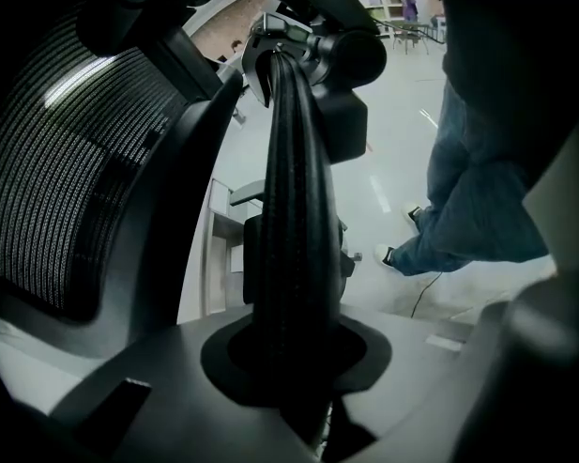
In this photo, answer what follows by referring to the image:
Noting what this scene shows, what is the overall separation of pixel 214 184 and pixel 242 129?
90.63 inches

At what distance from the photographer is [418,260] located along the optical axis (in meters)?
0.554

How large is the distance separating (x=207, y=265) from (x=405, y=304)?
1.215 metres

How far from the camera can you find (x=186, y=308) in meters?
0.568

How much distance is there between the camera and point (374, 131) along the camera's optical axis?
1.107 m

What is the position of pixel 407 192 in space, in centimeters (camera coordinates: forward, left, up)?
(87.8, -89.8, 29.8)

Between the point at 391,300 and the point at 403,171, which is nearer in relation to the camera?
the point at 391,300

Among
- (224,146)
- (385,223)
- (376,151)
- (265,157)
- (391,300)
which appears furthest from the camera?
(224,146)

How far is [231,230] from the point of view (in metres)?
1.015

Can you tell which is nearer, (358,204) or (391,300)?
(391,300)

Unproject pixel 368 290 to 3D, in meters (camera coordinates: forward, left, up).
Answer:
(0.856, -0.535, -0.403)

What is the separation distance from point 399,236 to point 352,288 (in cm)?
49.4

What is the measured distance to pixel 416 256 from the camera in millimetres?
562

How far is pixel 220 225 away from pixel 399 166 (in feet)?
4.821

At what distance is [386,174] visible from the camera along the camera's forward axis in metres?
0.985

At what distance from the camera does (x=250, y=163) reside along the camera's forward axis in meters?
1.821

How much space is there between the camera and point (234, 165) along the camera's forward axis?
6.561ft

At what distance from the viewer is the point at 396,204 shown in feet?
2.966

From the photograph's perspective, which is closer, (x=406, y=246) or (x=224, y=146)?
(x=406, y=246)

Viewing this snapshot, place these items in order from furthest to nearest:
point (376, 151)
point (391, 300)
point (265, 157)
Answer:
point (265, 157), point (376, 151), point (391, 300)

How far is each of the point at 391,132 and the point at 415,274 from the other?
1.279 metres

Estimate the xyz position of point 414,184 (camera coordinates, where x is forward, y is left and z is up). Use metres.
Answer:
(0.861, -0.965, 0.361)

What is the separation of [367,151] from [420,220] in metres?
0.771
